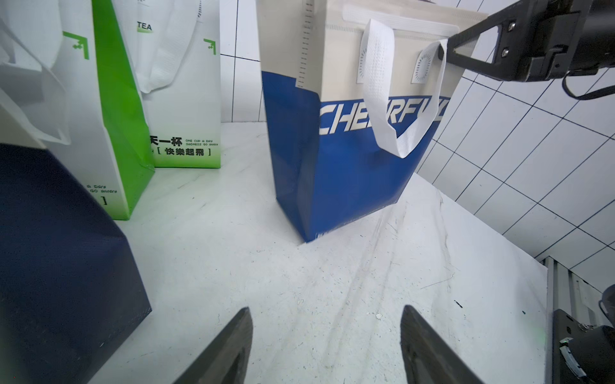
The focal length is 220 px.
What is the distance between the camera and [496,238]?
512 millimetres

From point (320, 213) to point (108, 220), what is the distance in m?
0.203

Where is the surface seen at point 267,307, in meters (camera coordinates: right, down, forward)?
(-0.057, 0.119, 0.239)

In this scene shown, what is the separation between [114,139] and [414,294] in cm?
40.6

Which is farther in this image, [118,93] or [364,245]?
[364,245]

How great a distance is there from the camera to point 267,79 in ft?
0.771

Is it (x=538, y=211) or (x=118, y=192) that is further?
(x=538, y=211)

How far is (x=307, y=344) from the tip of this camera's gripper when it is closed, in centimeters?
16.3

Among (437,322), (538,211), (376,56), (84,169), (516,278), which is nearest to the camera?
(376,56)

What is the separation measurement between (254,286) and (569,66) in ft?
1.219

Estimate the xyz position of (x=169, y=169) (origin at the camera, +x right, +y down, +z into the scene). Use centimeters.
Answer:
(-24.1, -3.6, 34.7)

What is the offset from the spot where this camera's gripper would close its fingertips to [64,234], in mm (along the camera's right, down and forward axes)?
(-127, -31, 12)

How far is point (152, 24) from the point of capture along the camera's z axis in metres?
0.246

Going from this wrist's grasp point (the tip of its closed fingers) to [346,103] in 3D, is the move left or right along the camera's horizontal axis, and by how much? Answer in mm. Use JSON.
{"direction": "right", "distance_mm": 27}

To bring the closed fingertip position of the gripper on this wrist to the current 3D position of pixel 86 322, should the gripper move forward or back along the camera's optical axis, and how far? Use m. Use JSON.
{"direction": "forward", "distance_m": 0.036}

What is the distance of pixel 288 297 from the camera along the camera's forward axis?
256mm

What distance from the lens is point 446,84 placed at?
0.871ft

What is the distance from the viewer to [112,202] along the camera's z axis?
24.1 centimetres

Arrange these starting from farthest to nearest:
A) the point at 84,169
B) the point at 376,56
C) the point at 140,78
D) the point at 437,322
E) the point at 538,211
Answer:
the point at 538,211
the point at 437,322
the point at 140,78
the point at 84,169
the point at 376,56

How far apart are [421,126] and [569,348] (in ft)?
1.238

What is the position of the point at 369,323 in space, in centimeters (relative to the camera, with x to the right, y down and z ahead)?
(6.3, 14.9, 26.3)

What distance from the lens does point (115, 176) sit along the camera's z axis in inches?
8.91

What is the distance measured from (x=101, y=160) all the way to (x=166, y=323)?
0.162 metres

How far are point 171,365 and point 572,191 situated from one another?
30.26 inches

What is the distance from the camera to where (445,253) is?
412mm

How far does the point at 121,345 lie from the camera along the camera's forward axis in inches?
7.10

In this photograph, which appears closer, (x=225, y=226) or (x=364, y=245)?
(x=225, y=226)
